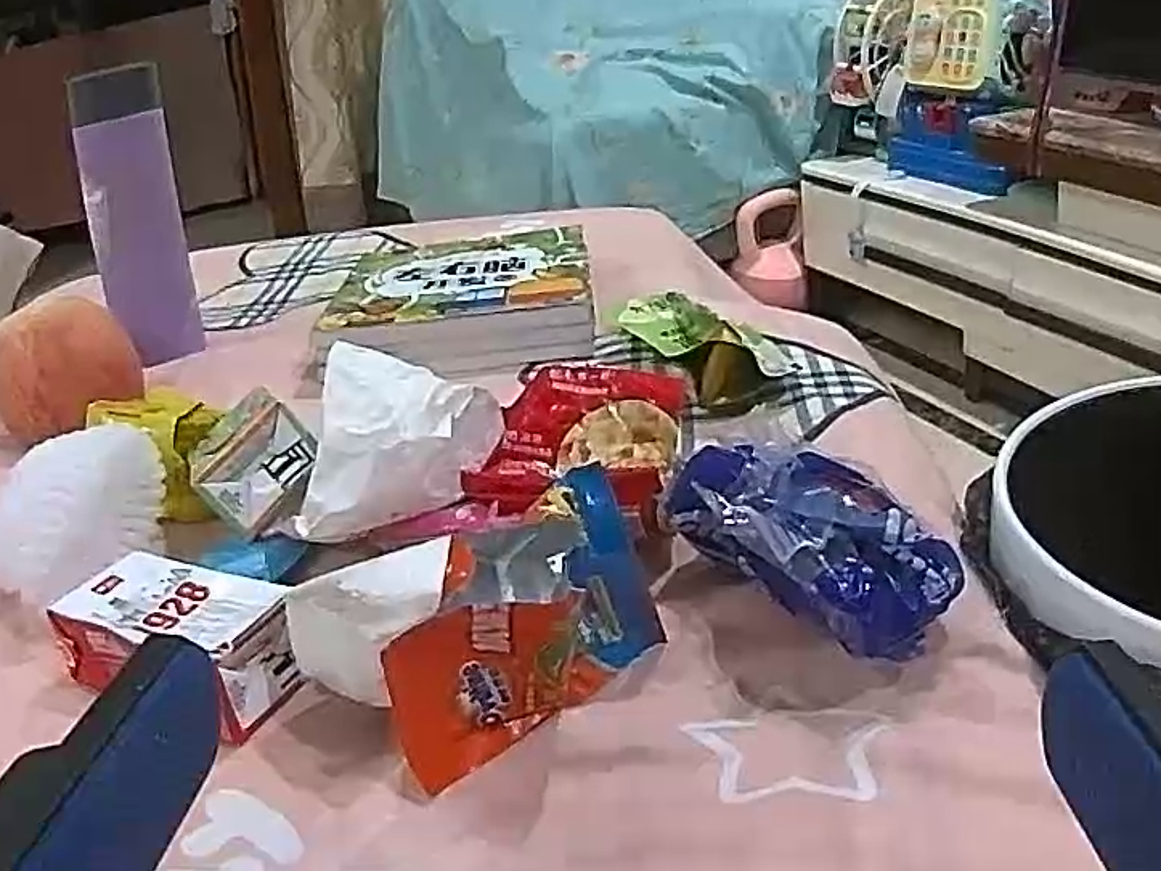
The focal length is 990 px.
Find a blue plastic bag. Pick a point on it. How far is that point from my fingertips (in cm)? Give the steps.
Where the fingertips would meet: pixel (631, 632), depth ≈ 12.9 cm
Blue plastic bag: pixel (813, 527), depth ≈ 28.1 cm
Forward = object depth − fingertip depth = 28.1 − 12.9 = 15.2 cm
Right of the fingertips ≈ 5.4 cm
Down from the fingertips ≈ 1.2 cm
Straight-line distance = √(forward² + right² + down²) = √(15.2² + 5.4² + 1.2²) = 16.2 cm
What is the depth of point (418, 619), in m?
0.266
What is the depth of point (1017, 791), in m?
0.223
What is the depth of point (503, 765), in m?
0.256
